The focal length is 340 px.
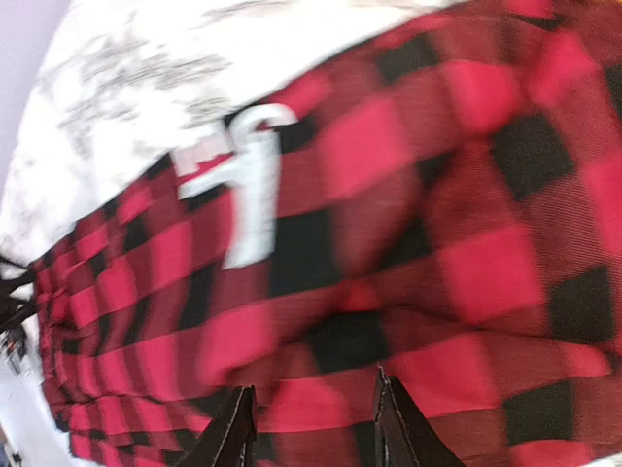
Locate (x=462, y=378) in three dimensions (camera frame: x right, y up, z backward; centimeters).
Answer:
(6.9, -6.4, -12.5)

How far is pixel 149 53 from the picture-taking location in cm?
27.2

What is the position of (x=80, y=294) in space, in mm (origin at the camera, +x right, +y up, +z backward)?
(-225, -64, -283)

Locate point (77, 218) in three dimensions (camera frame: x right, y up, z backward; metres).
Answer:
(-0.246, 0.014, -0.308)

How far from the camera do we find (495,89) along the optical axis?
4.80 inches

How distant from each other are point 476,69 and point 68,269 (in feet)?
1.27

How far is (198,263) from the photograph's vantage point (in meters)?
0.20

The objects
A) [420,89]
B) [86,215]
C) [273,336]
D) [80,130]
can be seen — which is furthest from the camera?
[80,130]

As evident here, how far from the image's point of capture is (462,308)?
129mm

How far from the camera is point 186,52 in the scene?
0.808ft

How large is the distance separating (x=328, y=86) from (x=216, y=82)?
0.338ft

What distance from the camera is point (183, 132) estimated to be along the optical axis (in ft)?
0.78

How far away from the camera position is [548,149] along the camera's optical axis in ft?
0.36

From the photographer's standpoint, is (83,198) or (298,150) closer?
(298,150)

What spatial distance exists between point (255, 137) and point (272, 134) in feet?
0.04

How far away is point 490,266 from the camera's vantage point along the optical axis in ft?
0.40

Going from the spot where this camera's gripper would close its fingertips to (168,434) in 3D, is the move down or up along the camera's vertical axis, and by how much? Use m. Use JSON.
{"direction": "down", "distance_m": 0.110}

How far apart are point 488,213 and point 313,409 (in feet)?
0.42

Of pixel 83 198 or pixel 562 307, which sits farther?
pixel 83 198

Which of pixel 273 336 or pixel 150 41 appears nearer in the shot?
pixel 273 336

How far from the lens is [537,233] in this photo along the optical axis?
11.2 cm

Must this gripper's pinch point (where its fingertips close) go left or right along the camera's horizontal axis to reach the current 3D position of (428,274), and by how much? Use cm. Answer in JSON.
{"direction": "right", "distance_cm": 5.3}

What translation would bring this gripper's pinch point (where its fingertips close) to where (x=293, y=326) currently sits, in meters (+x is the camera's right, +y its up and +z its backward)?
(-0.005, 0.006, -0.064)

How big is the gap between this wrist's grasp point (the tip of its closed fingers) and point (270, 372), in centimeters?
8.0

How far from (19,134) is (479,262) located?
0.73m

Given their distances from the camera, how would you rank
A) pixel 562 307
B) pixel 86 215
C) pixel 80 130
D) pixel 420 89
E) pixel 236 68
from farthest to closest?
pixel 80 130
pixel 86 215
pixel 236 68
pixel 420 89
pixel 562 307

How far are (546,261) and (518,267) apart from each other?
12 mm
